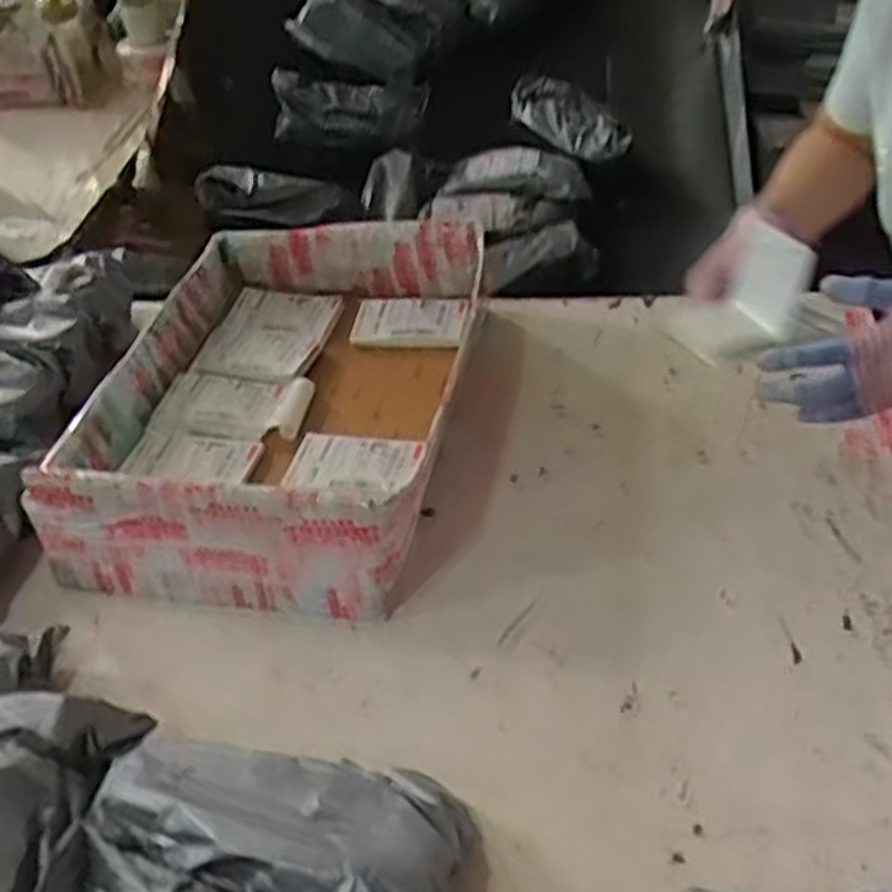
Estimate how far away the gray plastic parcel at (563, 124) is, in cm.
148.6
